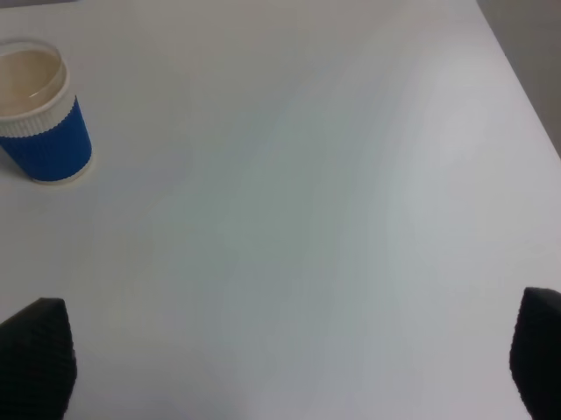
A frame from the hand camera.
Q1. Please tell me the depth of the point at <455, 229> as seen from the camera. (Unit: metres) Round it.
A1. 0.41m

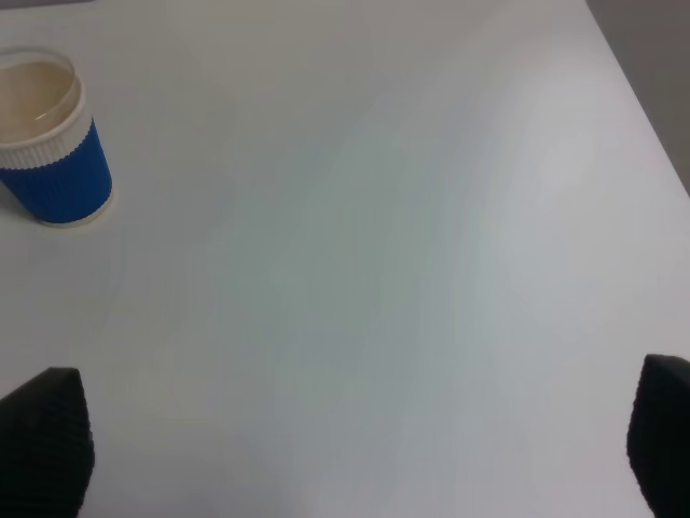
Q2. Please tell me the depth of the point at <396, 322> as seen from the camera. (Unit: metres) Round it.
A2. 0.39m

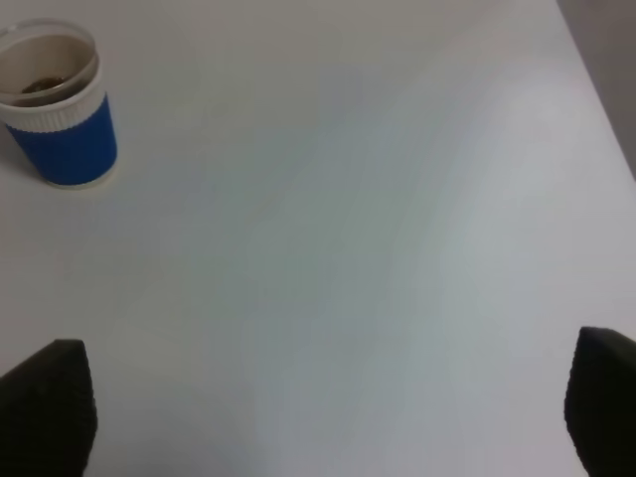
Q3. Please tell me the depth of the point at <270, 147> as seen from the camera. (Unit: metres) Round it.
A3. 0.47m

